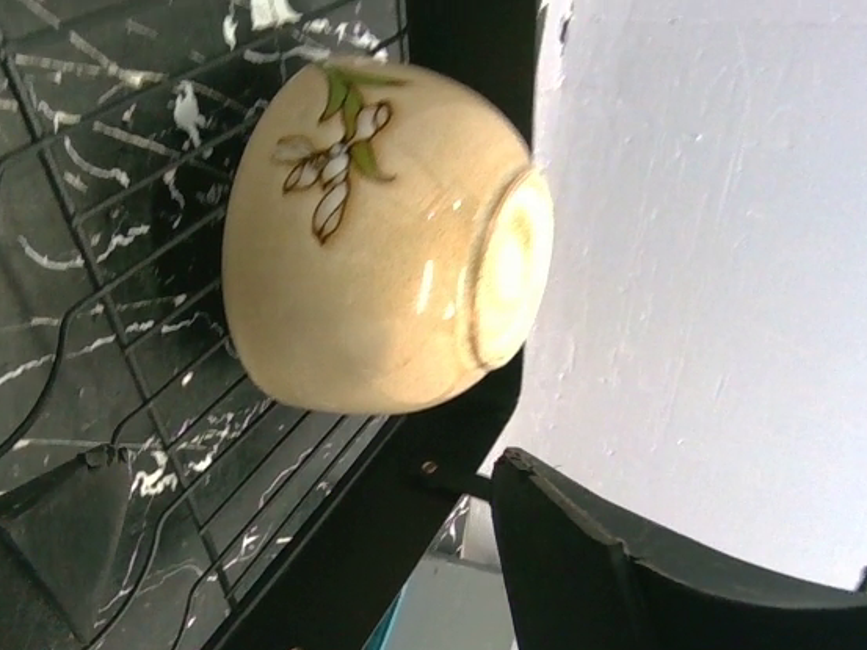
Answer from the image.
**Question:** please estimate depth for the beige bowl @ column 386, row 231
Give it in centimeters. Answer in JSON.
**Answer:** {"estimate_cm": 17.4}

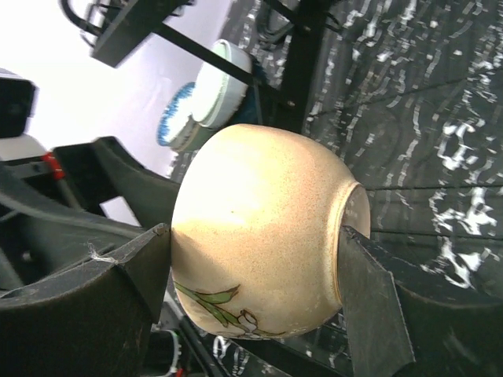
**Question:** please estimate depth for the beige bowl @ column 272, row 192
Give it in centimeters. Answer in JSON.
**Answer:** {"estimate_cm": 13.7}

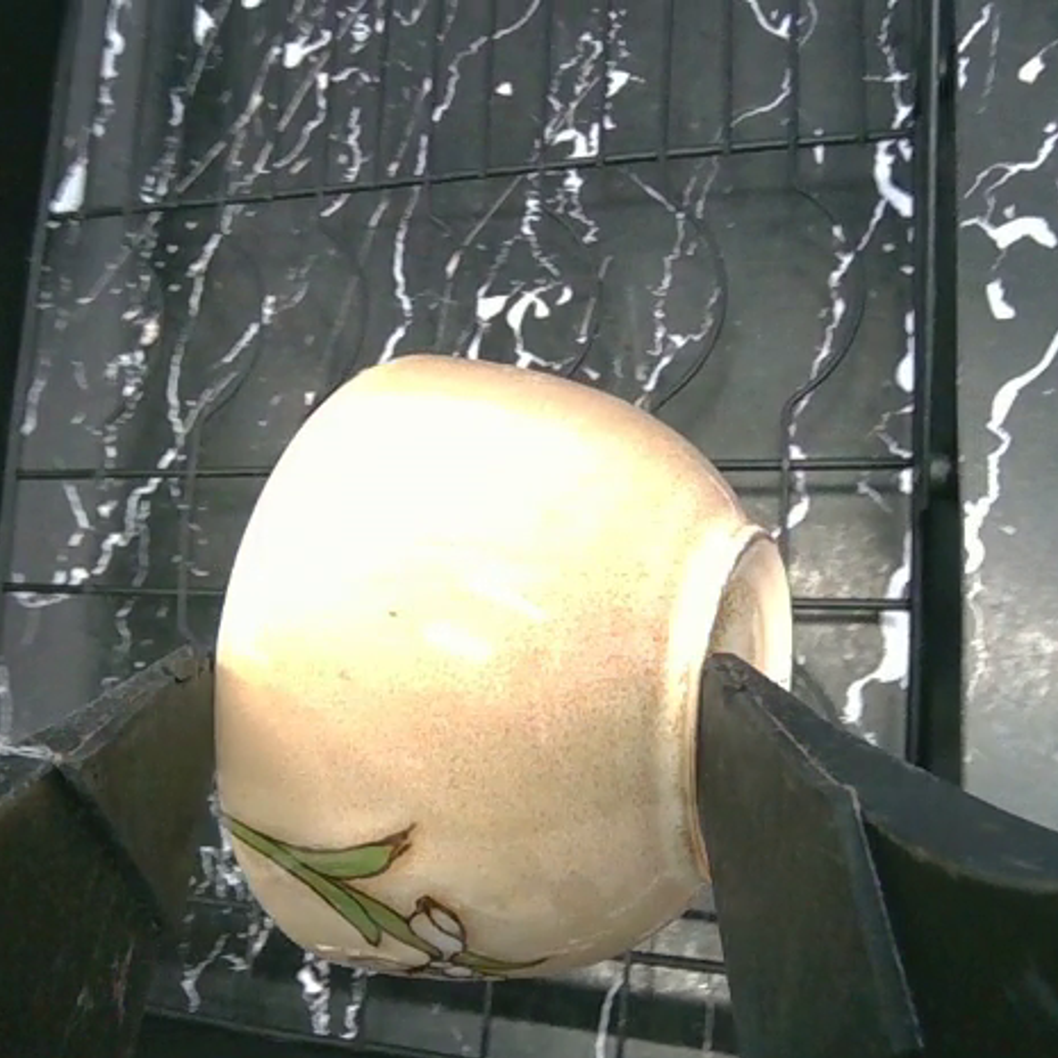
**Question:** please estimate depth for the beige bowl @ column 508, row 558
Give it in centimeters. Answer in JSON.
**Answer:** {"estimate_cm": 13.7}

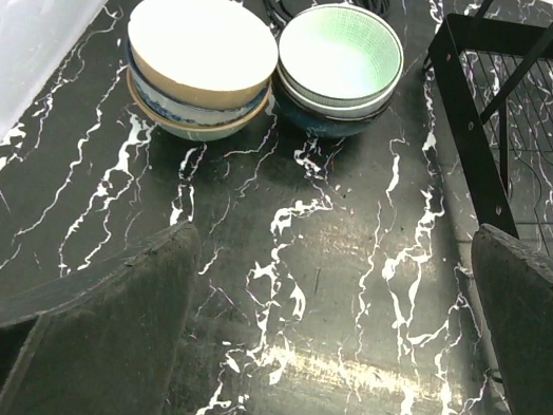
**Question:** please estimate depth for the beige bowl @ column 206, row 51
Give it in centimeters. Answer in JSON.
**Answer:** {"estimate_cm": 36.2}

